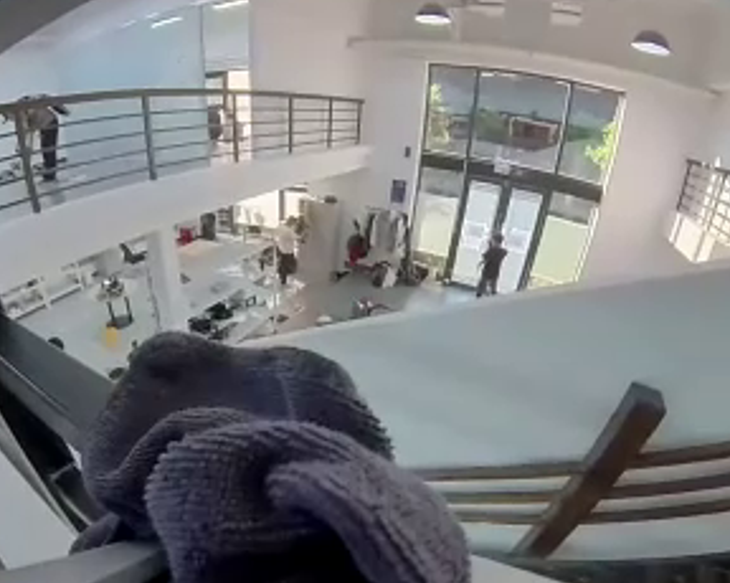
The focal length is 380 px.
From where this photo was taken, how far away is the spot at (335, 204)?
6.33 m
distance the bunched purple-grey knitted cloth near (285, 531) and the spot at (41, 267)
2.62 m
Say the depth of the spot at (394, 178).
6.05 m
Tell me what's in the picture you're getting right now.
A bunched, ribbed dark cloth is in the foreground, above a bright two-level indoor space with railings, a few people, and tall glass doors and windows.
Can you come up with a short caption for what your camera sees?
Bright two-level room seen from above
Which of the bunched purple-grey knitted cloth near (285, 531) and the spot at (325, 201) is at the greater distance from the camera?
The spot at (325, 201)
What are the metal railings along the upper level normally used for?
Keeping people from falling
